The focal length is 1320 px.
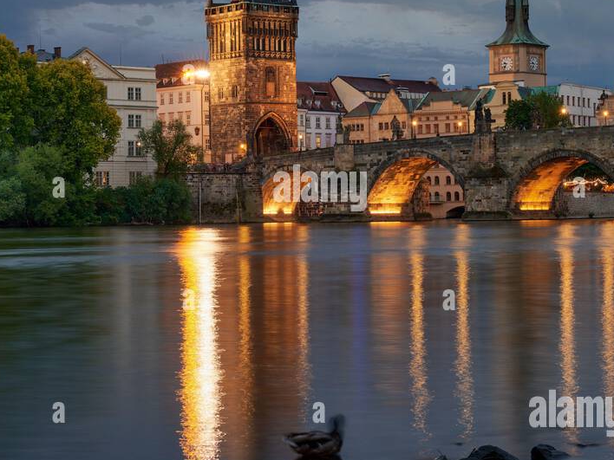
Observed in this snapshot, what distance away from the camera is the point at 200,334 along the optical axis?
68.8ft

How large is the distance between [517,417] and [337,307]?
529 inches

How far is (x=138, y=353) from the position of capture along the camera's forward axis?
18.5 meters

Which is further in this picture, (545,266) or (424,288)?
(545,266)

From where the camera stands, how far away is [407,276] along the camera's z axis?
1416 inches

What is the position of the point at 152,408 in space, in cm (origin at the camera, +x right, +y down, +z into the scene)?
(-160, 185, 1367)

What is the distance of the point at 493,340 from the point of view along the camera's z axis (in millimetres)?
19678

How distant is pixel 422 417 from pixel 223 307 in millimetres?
13597

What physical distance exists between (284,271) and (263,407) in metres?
25.5

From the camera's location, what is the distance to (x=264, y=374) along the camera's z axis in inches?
636

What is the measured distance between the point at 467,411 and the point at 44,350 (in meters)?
8.06

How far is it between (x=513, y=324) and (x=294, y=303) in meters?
6.25

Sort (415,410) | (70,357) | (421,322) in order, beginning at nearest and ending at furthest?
1. (415,410)
2. (70,357)
3. (421,322)

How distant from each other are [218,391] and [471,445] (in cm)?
404

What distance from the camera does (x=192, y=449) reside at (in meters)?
11.4

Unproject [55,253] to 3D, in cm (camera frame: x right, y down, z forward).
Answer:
(-969, 90, 5088)

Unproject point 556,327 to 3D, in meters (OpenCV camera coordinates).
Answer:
(4.04, 1.59, 21.35)

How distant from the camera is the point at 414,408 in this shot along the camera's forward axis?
13538mm

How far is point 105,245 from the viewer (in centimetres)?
5934

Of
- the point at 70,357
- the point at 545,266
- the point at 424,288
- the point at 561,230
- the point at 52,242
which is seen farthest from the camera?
the point at 561,230

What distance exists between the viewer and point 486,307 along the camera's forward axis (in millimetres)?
25422

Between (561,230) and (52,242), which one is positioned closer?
(52,242)
